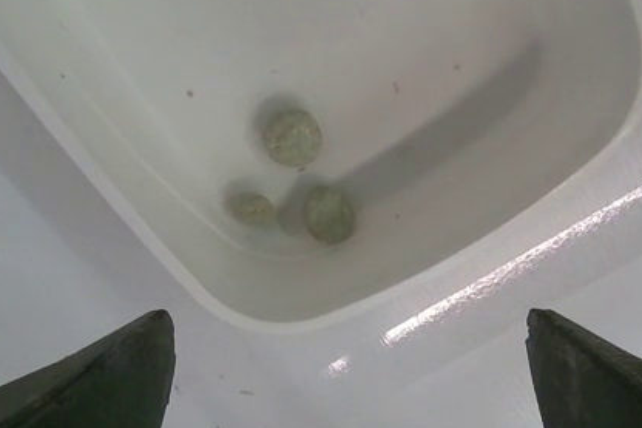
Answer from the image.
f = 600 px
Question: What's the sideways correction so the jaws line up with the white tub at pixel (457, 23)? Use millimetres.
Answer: Close to 63 mm to the right.

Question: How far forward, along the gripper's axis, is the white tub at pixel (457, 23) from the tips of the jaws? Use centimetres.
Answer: Roughly 24.8 cm ahead of the tips.

